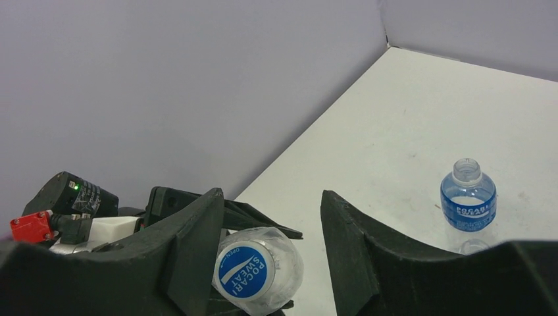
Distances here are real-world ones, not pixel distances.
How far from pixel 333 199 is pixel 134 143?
1.788 feet

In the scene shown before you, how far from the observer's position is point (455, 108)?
627 millimetres

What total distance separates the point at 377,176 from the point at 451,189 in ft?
0.835

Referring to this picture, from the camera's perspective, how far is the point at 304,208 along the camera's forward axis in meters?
0.659

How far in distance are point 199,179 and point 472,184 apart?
1.816ft

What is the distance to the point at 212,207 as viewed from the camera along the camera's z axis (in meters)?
0.124

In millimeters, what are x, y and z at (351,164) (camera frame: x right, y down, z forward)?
(175, 17, 667)

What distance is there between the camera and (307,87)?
750 mm

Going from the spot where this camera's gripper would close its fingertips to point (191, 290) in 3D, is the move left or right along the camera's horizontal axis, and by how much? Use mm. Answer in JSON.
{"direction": "left", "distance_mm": 26}

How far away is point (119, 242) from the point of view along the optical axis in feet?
0.258

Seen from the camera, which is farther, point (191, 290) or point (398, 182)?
point (398, 182)

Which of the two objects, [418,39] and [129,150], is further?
[418,39]

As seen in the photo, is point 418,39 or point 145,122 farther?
point 418,39

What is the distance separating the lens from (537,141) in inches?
20.18

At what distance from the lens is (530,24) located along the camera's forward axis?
1.727 feet

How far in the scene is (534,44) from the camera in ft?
1.794

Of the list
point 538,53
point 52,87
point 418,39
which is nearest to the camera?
point 52,87

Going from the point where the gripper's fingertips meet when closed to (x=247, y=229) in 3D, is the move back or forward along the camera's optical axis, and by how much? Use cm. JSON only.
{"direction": "forward", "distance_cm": 8.6}

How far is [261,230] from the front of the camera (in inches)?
8.53

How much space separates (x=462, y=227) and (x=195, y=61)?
1.753 ft

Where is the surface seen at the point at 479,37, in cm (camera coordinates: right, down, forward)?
(44.5, -26.3, 61.9)

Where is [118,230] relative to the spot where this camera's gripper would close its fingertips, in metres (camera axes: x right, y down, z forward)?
(-0.115, 0.036, 0.061)

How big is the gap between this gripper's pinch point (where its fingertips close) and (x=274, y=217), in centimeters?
54.2

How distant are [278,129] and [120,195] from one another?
1.322 ft

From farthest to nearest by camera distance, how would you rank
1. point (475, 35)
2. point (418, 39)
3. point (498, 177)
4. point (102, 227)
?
point (418, 39)
point (475, 35)
point (498, 177)
point (102, 227)

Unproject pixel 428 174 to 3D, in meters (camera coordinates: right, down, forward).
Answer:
(0.304, 0.035, 0.571)

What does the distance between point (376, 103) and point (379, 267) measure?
0.733m
